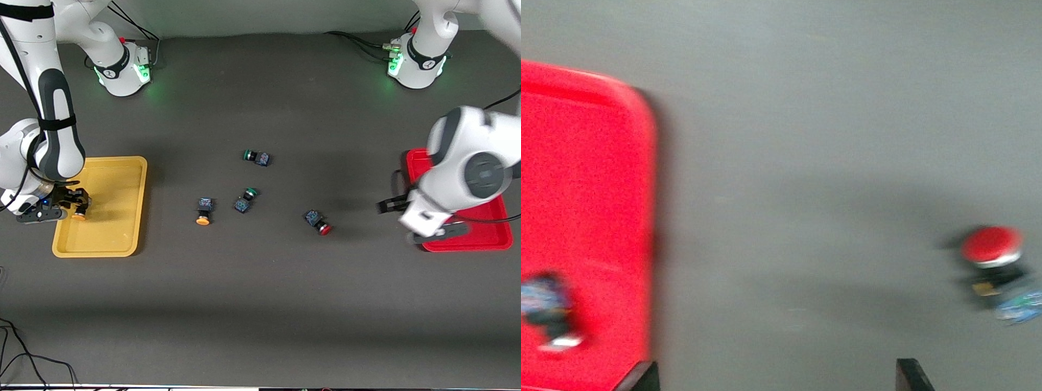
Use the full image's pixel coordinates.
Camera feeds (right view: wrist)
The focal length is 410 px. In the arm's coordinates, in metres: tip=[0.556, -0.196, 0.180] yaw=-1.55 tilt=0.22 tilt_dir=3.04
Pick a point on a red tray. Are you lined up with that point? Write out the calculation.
Red tray: pixel (562, 165)
Where the gripper would land: (798, 239)
Error right in the picture ≈ -0.191 m
Error up in the picture ≈ 0.066 m
Picture right, in the arm's axes = (cos(yaw), sin(yaw)) = (cos(-1.55), sin(-1.55)) = (0.021, -1.000)
Picture up, in the arm's axes = (-sin(yaw), cos(yaw)) = (1.000, 0.021)
Move = error right * picture right + error up * picture up = -0.191 * (0.021, -1.000) + 0.066 * (1.000, 0.021) = (0.062, 0.192) m
Target = tip + move = (0.556, -0.196) + (0.062, 0.192) = (0.618, -0.004) m
Distance to move = sqrt(0.062^2 + 0.192^2) = 0.202 m
Lined up (within 0.02 m)? 0.202 >= 0.02, so no
